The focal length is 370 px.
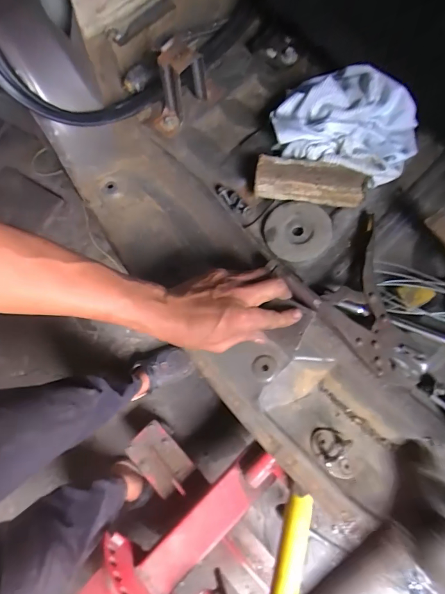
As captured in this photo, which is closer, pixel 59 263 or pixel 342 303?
pixel 59 263

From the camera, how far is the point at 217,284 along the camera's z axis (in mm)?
396

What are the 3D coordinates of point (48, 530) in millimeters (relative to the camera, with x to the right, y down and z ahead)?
(-318, 426, 670)

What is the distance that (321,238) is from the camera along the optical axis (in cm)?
48.2

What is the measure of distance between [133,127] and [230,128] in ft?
0.495

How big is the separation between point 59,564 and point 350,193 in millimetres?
761

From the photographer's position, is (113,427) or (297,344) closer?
(297,344)

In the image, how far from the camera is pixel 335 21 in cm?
72.7

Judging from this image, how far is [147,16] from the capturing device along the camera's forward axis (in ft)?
2.280

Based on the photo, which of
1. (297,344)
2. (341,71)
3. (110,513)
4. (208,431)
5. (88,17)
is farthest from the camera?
(208,431)

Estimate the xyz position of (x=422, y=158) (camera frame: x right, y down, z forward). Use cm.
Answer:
(29.2, -20.3, 53.5)

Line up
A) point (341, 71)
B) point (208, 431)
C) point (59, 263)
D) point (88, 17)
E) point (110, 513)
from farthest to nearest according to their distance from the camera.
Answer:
point (208, 431)
point (110, 513)
point (88, 17)
point (341, 71)
point (59, 263)

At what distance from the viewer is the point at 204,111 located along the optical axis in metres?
0.582

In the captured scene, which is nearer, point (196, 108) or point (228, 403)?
point (228, 403)

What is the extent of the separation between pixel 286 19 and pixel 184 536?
114.1 centimetres

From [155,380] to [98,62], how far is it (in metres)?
0.833

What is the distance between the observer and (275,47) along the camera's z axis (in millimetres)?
621

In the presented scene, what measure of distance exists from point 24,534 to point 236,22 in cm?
95.9

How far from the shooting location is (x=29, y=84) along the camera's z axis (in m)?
0.463

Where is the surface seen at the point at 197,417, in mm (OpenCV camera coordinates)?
(-80, 380, 1157)

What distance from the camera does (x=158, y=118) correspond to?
56.9 cm

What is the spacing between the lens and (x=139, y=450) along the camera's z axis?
102.7 cm

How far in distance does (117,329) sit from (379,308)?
978mm
